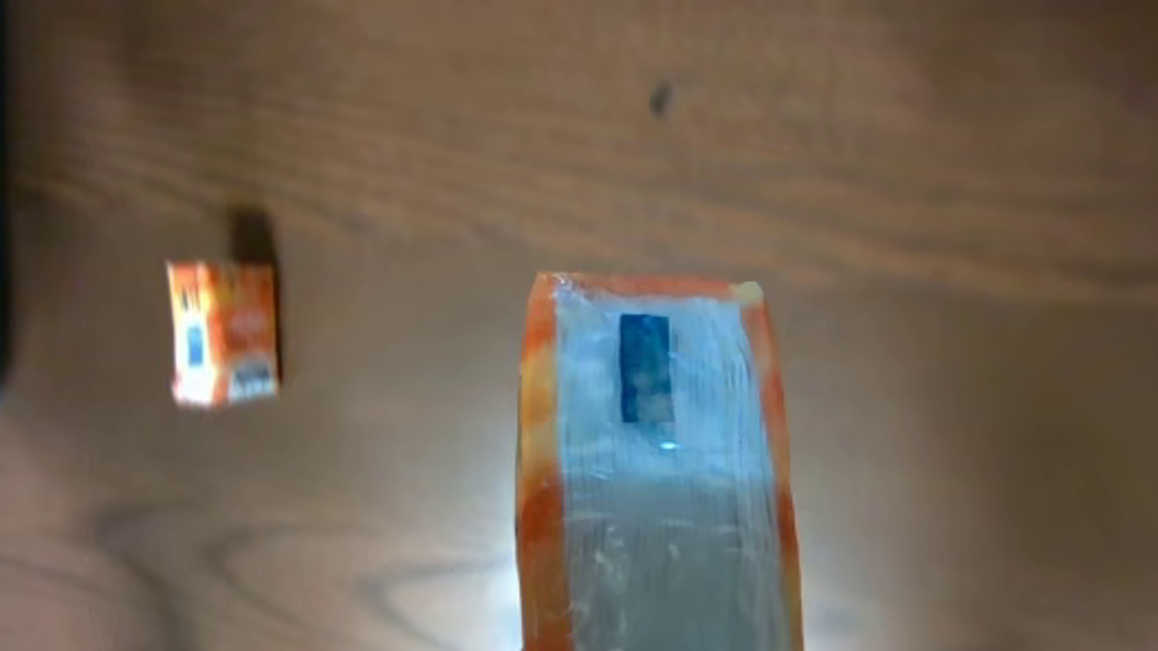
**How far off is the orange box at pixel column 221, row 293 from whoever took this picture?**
The orange box at pixel column 221, row 293 sits about 37.8 cm away.

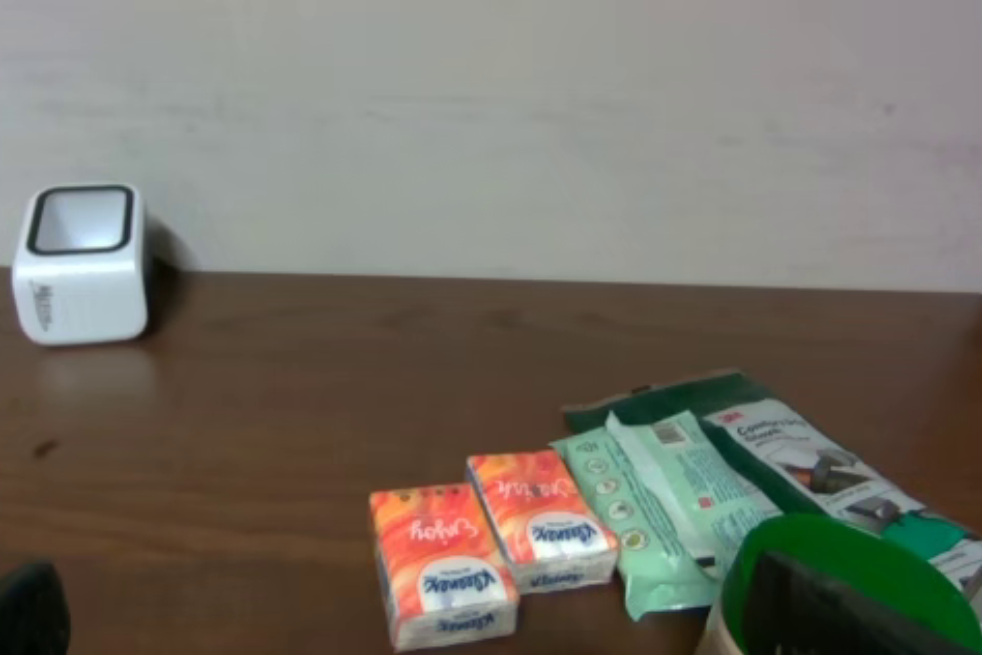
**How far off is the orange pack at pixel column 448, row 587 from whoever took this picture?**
The orange pack at pixel column 448, row 587 sits about 27.7 cm away.

